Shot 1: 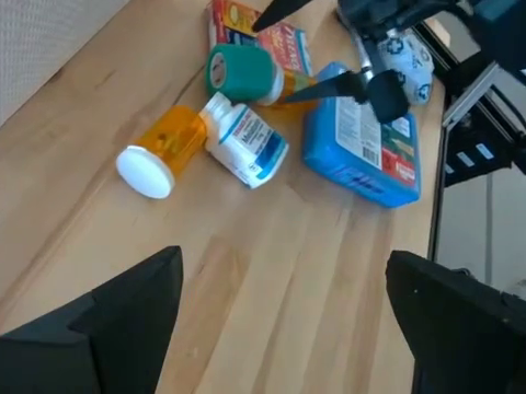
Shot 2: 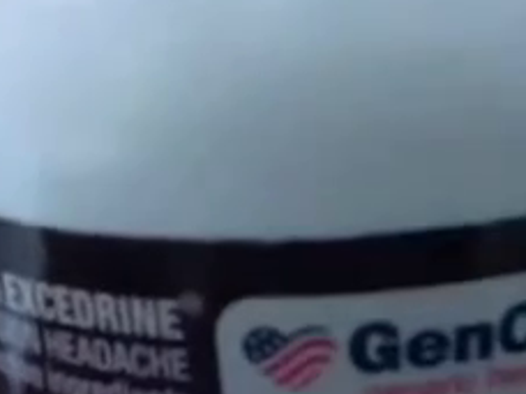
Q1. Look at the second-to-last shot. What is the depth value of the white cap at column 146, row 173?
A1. 26.1cm

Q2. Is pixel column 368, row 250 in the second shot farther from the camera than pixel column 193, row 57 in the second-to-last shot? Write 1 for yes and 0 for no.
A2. 0

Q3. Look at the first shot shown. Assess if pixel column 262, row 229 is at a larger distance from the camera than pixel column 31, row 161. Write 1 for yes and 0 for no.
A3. 1

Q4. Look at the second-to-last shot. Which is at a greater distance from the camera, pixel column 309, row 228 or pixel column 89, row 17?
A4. pixel column 309, row 228

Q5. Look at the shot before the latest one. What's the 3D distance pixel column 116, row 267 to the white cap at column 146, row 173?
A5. 7.2cm

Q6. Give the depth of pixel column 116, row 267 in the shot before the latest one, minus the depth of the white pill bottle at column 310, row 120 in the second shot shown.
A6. 20.6cm

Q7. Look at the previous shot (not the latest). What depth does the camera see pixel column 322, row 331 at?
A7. 33.8cm

